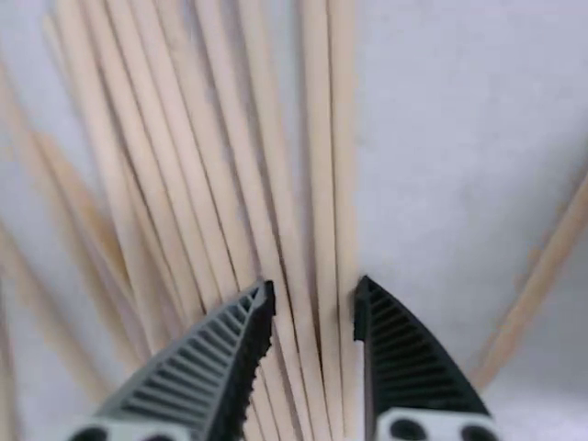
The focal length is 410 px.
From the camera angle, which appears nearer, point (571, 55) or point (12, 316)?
point (571, 55)

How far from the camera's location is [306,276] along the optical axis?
0.437 ft

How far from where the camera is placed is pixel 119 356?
0.156 meters

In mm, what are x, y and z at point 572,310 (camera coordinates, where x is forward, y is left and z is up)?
(129, -86, -28)

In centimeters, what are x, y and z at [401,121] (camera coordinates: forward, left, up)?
(11.2, -2.9, 2.7)

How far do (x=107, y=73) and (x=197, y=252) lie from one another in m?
0.053

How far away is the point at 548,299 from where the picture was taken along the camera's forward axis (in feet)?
0.425

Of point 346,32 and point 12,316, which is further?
point 12,316

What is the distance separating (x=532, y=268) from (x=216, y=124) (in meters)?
0.104

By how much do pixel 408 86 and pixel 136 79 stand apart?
7.0 centimetres

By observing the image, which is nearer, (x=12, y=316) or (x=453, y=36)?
(x=453, y=36)

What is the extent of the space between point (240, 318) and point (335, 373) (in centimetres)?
4.6

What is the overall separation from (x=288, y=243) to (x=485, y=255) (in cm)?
6.0

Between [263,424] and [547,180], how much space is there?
0.125m

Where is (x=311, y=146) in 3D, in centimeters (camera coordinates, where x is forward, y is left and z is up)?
(11.4, -0.5, 2.1)

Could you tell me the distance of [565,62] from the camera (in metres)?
0.103

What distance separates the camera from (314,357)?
0.137 m

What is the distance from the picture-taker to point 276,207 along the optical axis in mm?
118

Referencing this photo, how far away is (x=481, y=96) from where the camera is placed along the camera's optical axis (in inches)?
4.26

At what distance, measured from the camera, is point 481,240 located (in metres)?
0.126

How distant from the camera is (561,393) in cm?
14.3
